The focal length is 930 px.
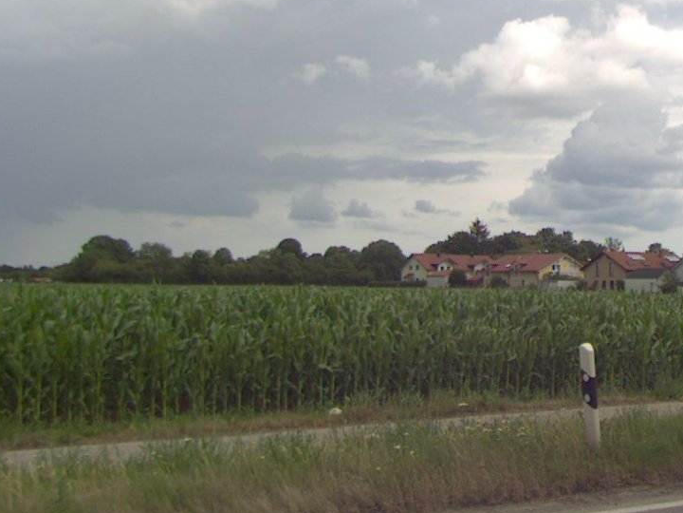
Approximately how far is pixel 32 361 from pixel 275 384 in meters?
3.05

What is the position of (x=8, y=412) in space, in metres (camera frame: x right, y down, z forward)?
(-3.89, 1.81, 12.24)

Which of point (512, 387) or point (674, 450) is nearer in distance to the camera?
point (674, 450)

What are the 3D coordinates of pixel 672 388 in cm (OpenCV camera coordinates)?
(514, 197, 1389)

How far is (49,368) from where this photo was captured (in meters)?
12.4

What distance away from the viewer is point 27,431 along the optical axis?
11.0m

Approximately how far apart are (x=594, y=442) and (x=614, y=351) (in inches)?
327

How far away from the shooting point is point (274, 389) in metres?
13.2

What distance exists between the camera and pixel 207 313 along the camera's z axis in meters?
13.9

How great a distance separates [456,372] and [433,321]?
0.83 m

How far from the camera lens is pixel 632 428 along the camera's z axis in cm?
766

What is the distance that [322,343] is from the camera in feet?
44.1

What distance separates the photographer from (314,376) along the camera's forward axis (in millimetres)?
14907

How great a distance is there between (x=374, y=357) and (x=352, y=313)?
3.41 feet

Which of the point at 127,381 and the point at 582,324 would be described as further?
the point at 582,324

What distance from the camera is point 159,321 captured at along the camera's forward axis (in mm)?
12819

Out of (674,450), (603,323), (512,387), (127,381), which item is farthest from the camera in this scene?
(603,323)

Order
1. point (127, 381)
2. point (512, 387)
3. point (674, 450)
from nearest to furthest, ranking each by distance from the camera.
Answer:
point (674, 450)
point (127, 381)
point (512, 387)

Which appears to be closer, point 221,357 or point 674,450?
point 674,450

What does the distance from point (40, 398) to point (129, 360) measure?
110 centimetres

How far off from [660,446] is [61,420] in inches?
276

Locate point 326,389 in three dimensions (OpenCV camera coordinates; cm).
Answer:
(-17, 198, 1487)

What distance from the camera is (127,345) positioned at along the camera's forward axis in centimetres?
1341
